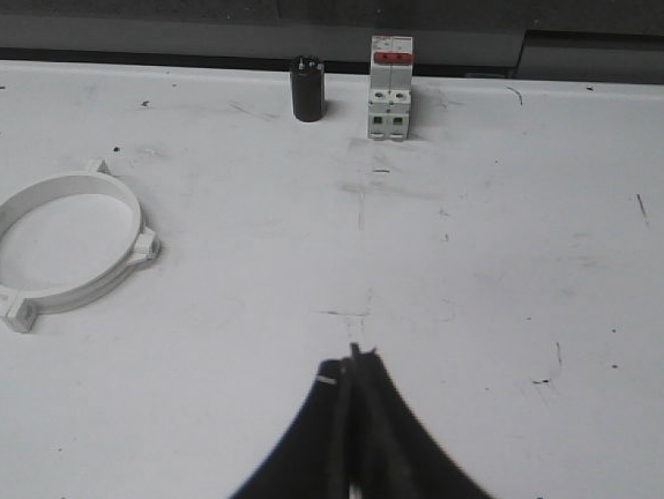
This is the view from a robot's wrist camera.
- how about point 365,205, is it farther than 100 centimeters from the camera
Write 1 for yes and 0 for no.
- 0
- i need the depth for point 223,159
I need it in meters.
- Approximately 0.500 meters
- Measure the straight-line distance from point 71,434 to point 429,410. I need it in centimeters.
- Approximately 21.8 centimeters
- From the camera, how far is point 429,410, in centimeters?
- Approximately 35.4 centimeters
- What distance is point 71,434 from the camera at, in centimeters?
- Approximately 35.1 centimeters
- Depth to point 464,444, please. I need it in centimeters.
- Approximately 34.0 centimeters
